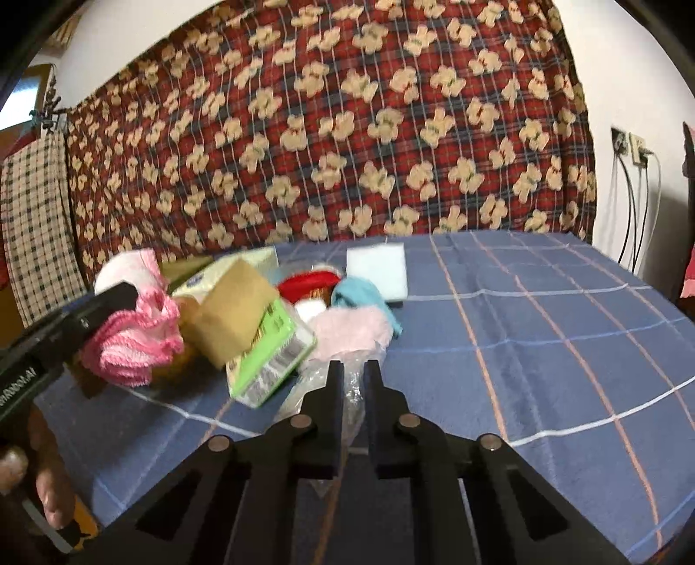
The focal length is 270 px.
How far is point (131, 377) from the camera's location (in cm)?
10.6

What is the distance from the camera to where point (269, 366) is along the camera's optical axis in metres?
0.158

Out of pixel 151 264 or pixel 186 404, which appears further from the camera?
pixel 186 404

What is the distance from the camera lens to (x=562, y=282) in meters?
0.265

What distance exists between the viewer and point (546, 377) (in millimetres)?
147

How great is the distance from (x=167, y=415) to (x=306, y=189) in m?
0.488

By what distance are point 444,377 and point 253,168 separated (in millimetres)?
543

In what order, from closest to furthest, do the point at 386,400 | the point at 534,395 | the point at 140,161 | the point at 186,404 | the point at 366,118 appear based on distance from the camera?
the point at 386,400 < the point at 534,395 < the point at 186,404 < the point at 366,118 < the point at 140,161

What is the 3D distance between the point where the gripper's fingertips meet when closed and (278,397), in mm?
76

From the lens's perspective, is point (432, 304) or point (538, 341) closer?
point (538, 341)

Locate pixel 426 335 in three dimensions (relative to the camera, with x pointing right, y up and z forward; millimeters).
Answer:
(65, -31, 221)

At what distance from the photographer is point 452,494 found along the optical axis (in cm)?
4.4

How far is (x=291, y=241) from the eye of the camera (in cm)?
59.0

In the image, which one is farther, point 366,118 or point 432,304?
point 366,118

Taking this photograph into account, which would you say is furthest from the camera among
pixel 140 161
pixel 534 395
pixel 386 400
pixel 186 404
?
pixel 140 161

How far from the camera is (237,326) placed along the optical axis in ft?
0.532

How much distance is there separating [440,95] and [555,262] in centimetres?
38.4

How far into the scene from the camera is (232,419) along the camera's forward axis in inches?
6.16

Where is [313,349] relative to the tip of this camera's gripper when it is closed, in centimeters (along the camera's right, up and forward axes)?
(-2.5, 0.3, 4.4)

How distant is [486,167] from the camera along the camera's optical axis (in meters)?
0.446

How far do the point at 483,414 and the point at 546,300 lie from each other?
0.593ft

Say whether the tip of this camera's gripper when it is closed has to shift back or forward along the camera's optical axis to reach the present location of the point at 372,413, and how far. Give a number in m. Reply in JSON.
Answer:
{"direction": "back", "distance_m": 0.048}

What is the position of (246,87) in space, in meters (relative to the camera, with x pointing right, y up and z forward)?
(-0.225, 0.458, 0.408)

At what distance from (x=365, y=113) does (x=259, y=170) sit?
252 millimetres

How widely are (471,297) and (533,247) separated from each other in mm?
250

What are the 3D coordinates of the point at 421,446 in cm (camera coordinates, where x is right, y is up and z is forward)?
(1.9, -3.9, 6.2)

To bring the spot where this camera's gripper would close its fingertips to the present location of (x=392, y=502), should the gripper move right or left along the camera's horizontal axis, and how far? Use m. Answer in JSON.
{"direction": "right", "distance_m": 0.019}
